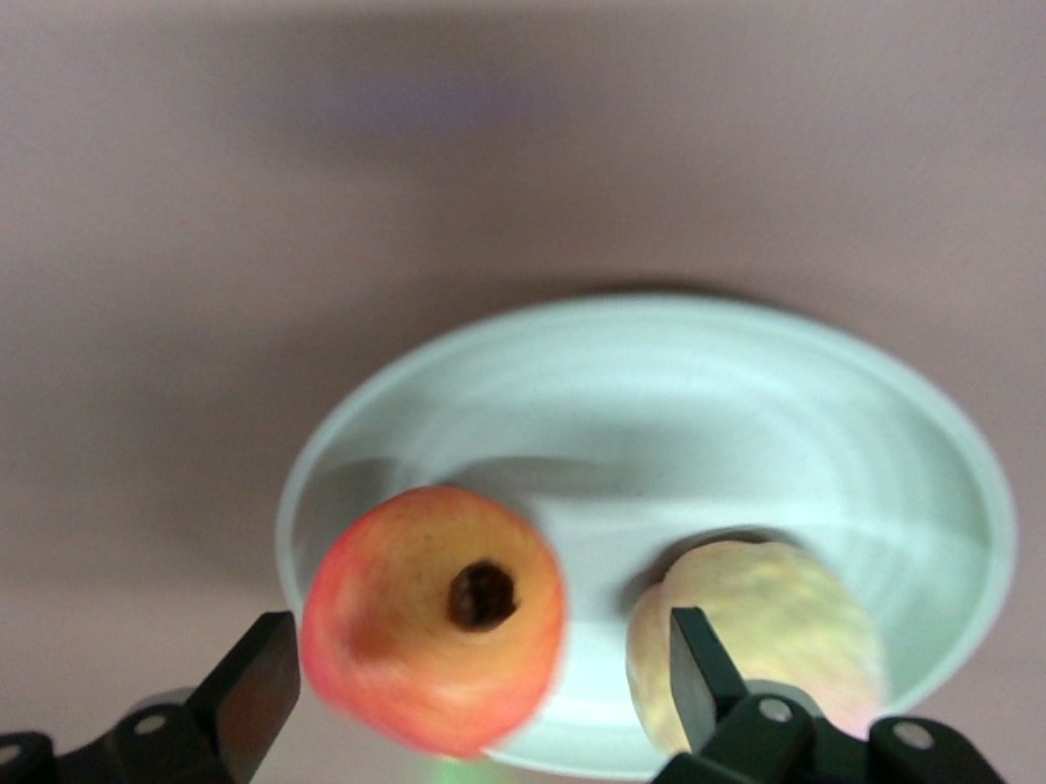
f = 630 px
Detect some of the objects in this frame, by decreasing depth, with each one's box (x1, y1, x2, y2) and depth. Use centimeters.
1. light green plate: [276, 296, 1015, 779], 19.8 cm
2. pale green peach: [626, 541, 887, 753], 18.8 cm

